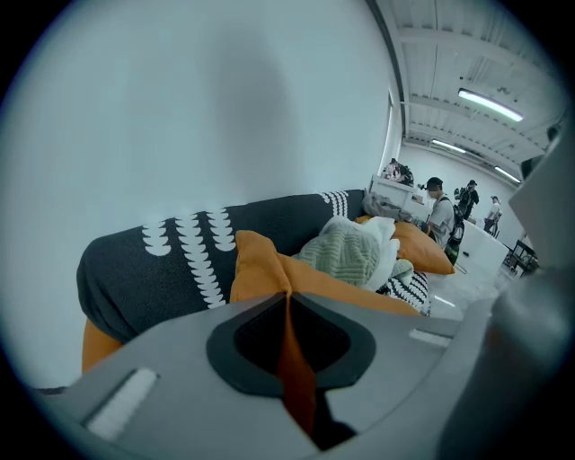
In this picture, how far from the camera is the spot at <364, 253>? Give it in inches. 13.4
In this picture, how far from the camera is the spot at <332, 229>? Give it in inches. 16.5
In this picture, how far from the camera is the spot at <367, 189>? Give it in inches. 50.8
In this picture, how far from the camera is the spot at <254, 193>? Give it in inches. 14.6
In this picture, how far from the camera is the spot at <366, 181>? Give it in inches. 45.5
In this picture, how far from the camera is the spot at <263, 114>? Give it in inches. 11.4
